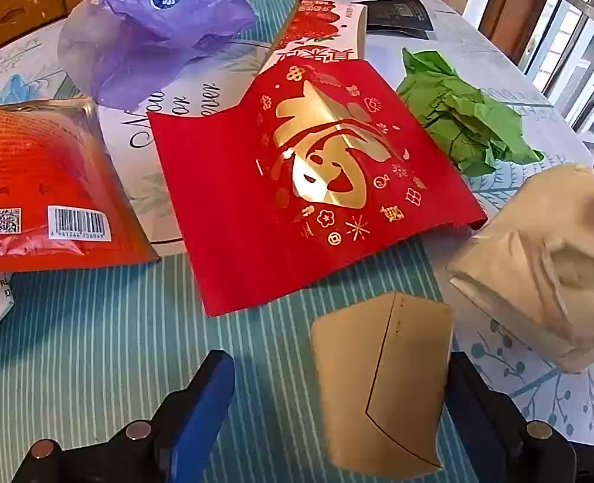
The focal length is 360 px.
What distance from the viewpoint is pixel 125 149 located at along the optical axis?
18.9cm

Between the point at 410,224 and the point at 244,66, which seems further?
the point at 244,66

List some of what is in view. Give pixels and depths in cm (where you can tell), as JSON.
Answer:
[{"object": "purple plastic bag", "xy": [151, 31], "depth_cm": 19.1}, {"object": "red-and-white box", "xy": [321, 31], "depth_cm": 18.7}, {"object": "orange pouch", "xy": [16, 195]}, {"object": "table", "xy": [46, 395], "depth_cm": 11.4}, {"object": "black packet", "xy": [397, 16], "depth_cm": 27.2}, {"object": "gold character", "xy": [315, 178], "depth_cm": 12.9}]

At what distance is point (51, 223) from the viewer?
0.395ft

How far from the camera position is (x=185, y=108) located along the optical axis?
20.8 centimetres

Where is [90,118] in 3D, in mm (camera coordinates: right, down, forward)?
(-140, -84, 203)

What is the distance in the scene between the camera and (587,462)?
0.05m

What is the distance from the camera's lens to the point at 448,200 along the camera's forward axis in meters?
0.14

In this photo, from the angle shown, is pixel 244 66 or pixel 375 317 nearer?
pixel 375 317

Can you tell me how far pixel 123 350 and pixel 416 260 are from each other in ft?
0.42

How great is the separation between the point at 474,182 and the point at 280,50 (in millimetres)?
128

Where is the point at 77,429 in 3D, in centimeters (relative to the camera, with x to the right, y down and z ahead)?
(-8.9, 7.1, 10.8)

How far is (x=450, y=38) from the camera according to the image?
0.948 ft

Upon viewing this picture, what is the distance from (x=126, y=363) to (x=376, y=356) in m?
0.10

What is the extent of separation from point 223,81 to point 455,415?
0.759 feet

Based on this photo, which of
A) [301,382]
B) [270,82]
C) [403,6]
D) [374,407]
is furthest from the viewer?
[403,6]

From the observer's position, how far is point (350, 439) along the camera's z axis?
10.0cm

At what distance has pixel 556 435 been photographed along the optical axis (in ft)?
0.19
